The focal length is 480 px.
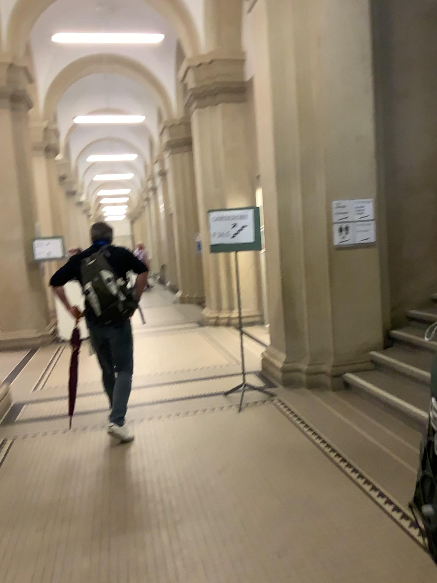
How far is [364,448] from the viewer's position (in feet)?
11.0

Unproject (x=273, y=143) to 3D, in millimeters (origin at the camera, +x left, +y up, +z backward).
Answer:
(-539, 1467, -4855)

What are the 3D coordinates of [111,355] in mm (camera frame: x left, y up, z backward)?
(874, -530, -3920)

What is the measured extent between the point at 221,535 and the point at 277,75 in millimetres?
4140

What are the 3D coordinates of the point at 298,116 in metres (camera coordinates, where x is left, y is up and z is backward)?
(-0.76, 1.68, -4.68)

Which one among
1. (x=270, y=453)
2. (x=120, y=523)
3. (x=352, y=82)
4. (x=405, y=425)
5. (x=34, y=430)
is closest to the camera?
(x=120, y=523)

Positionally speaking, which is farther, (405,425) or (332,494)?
(405,425)

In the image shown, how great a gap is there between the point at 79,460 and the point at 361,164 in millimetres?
3619

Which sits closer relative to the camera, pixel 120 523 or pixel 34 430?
pixel 120 523

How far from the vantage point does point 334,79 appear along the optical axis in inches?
179

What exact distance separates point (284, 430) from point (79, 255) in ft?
7.09

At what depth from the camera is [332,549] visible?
231 centimetres

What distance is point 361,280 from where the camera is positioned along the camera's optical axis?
188 inches

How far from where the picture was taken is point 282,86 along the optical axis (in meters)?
4.75

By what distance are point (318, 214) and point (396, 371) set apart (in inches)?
64.0

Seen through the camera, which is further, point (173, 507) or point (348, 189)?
point (348, 189)

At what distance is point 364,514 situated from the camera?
8.46 feet

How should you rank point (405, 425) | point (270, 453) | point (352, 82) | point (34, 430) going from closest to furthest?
point (270, 453) → point (405, 425) → point (34, 430) → point (352, 82)

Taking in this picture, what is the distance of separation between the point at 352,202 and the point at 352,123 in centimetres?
75

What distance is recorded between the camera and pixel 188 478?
3.11 metres

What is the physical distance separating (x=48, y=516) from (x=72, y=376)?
1824 mm

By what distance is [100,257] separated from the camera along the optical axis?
390 cm

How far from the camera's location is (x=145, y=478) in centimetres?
315
